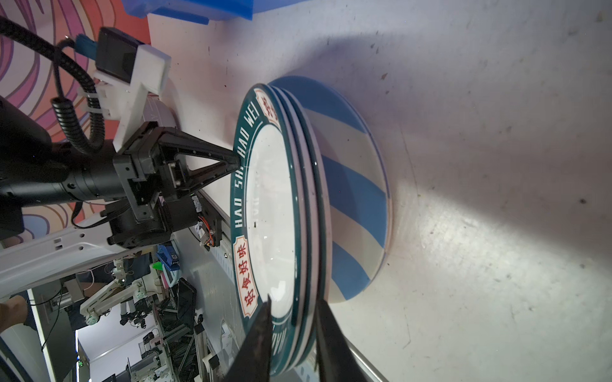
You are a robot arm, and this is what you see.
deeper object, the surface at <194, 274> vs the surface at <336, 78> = The surface at <194, 274>
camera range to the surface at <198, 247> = 556 mm
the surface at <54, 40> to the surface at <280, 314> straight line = 698 mm
